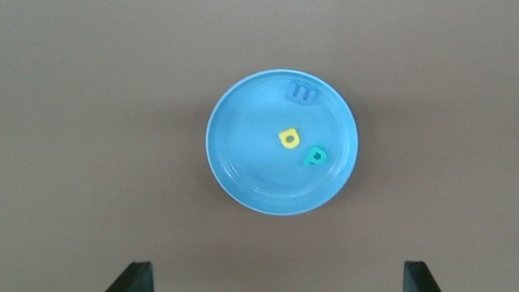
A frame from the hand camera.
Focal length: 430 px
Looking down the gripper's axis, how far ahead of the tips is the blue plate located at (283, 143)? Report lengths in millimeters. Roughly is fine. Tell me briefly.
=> Still 409 mm.
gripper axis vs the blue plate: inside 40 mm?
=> yes
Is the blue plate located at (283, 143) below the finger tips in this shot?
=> No.
